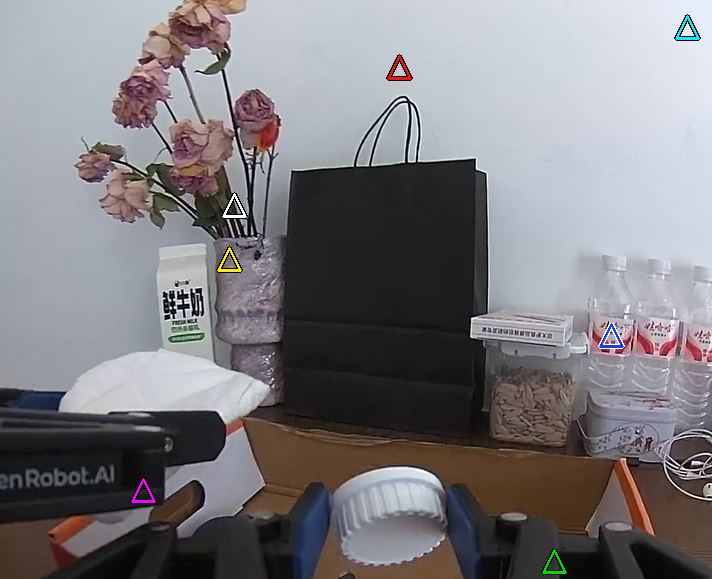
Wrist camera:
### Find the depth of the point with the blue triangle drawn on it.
52.9 centimeters

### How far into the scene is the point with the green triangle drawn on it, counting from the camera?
6.7 centimeters

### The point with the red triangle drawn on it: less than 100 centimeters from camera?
yes

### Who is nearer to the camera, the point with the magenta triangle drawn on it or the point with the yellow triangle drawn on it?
the point with the magenta triangle drawn on it

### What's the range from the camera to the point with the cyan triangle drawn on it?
49.5 centimeters

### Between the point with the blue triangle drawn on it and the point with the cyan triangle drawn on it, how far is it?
47.8 centimeters

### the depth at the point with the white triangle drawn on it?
64.7 centimeters

